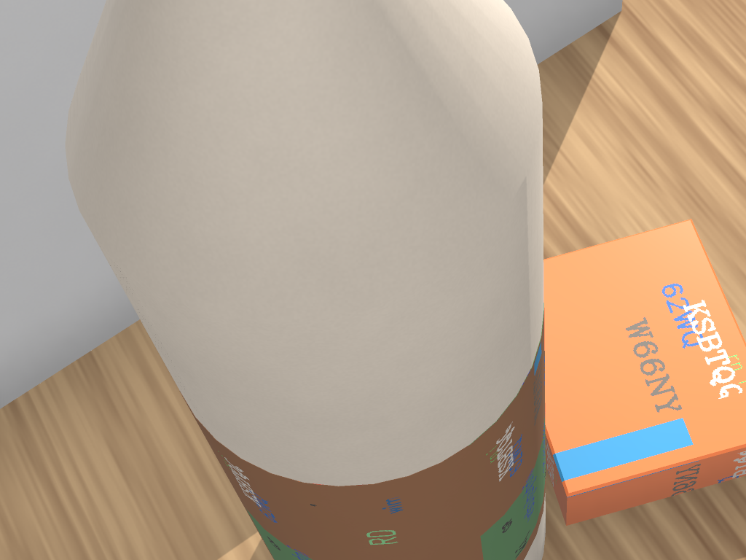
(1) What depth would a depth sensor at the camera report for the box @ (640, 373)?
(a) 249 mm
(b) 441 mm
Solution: b
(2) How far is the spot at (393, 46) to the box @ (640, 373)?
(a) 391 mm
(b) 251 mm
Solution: b
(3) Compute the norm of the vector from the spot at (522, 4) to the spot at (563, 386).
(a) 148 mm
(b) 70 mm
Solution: a
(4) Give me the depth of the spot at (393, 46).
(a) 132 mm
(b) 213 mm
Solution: b
